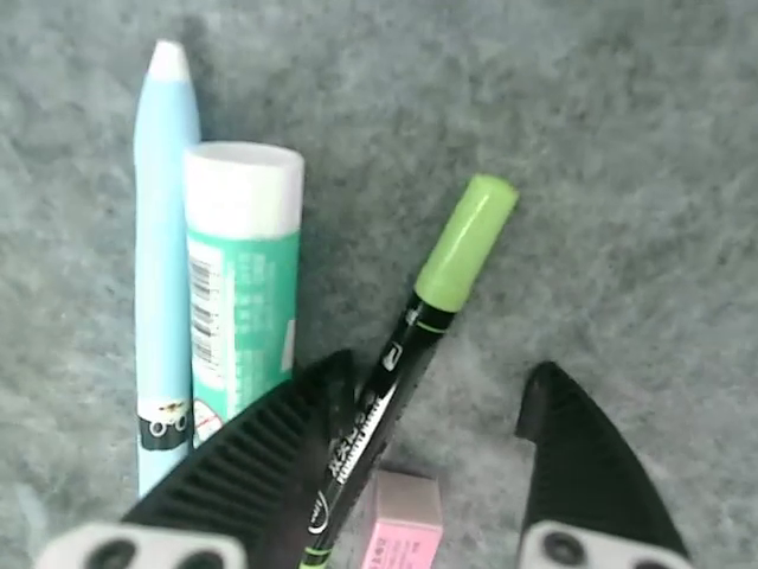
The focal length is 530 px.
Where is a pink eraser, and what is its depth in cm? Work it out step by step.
Location: (397, 522)
Edges: (373, 519), (441, 530)
Size in the image = √((441 - 373)² + (530 - 519)²) = 69 px
Physical size ≈ 1.5 cm
Depth = focal length × physical size / size in the image = 530 × 1.5 / 69 = 11.5 cm
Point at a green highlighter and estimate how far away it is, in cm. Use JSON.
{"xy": [456, 254], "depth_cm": 9.7}
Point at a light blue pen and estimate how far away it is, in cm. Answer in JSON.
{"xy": [160, 237], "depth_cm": 9.5}
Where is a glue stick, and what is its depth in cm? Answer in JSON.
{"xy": [238, 273], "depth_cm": 9.0}
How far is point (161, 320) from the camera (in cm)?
10.1
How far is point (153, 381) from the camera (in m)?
0.106
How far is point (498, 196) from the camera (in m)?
0.093
